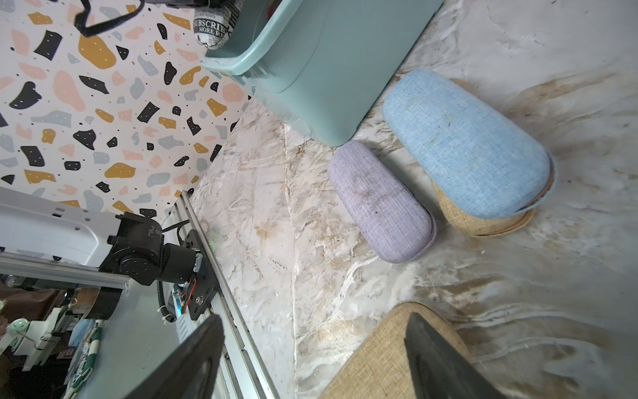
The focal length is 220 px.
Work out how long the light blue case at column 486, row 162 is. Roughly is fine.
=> 6 in.
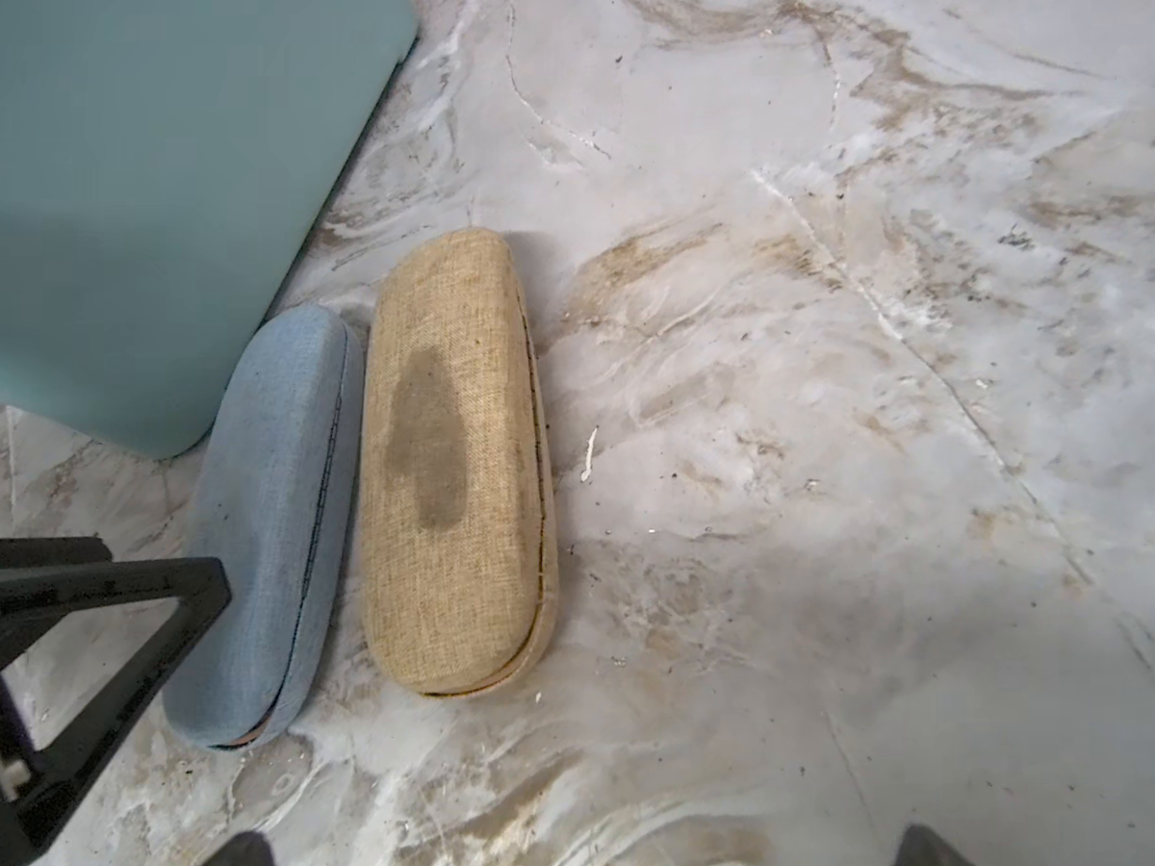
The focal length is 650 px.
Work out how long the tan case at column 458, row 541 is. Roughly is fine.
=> 6 in.
